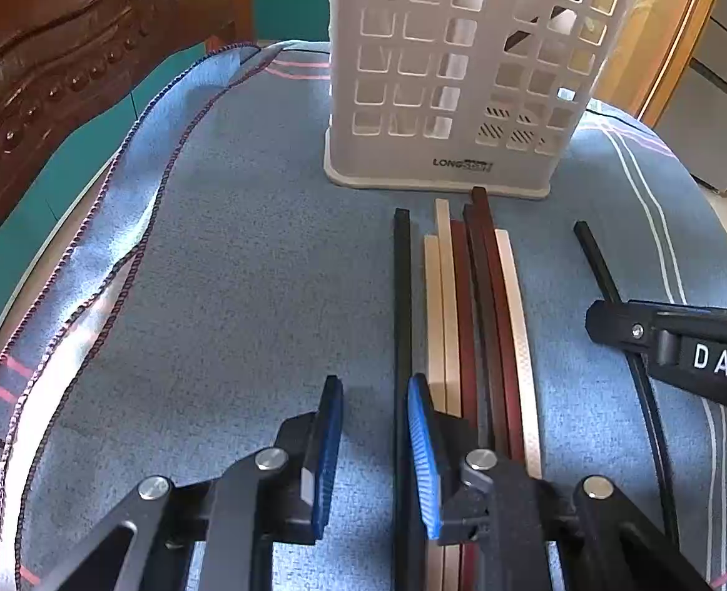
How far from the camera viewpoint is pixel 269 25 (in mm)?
1230

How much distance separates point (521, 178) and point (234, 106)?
178 mm

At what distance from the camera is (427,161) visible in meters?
0.190

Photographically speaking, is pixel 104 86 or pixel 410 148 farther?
pixel 410 148

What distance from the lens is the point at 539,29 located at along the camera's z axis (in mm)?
125

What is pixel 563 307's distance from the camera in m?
0.162

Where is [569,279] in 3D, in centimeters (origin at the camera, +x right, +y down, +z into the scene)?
(10.3, -0.8, 17.2)

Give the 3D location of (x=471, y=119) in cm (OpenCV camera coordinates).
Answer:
(5.2, -8.6, 16.9)

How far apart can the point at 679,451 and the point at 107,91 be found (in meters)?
0.305

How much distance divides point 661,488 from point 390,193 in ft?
0.638

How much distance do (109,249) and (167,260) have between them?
1.51 inches

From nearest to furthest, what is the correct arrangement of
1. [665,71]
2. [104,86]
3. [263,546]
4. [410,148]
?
[263,546], [104,86], [410,148], [665,71]

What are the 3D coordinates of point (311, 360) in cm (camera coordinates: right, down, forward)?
(-1.9, 2.3, 13.6)

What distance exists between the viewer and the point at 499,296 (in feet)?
0.522

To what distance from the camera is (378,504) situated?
0.111m

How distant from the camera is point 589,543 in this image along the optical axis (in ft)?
0.163

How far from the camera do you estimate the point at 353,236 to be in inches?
6.87

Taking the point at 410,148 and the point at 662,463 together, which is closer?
the point at 662,463

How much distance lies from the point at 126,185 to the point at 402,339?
16.6 centimetres

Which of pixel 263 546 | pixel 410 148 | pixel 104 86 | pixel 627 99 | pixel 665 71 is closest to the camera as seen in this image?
pixel 263 546

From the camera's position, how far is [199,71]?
0.697 ft

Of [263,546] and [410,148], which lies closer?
[263,546]

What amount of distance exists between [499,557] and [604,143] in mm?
299
